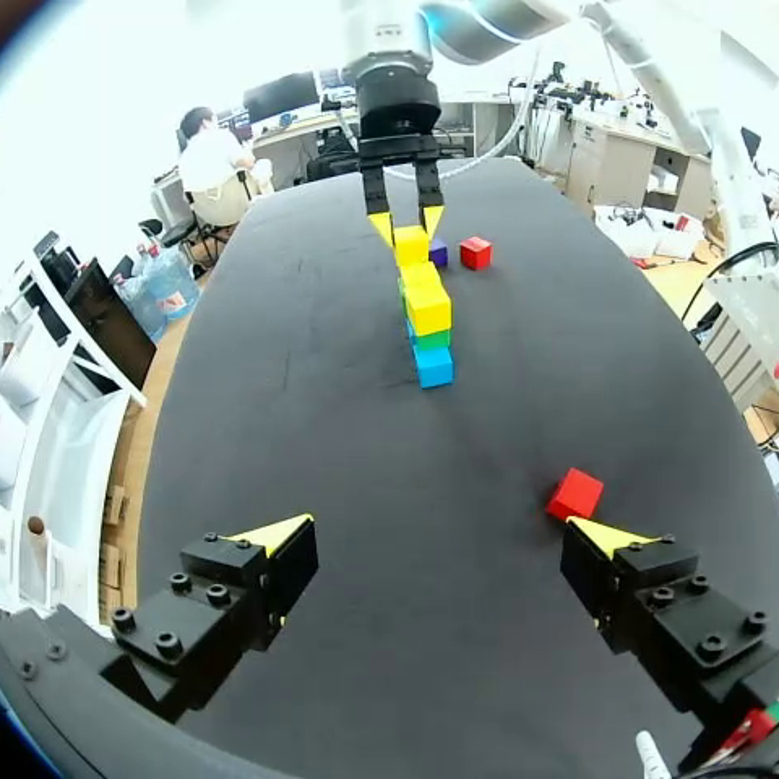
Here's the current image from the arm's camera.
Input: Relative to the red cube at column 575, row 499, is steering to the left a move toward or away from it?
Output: away from
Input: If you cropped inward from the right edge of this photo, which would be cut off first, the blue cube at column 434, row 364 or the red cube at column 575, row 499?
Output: the red cube
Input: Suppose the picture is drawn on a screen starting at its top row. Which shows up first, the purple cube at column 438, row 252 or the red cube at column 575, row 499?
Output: the purple cube
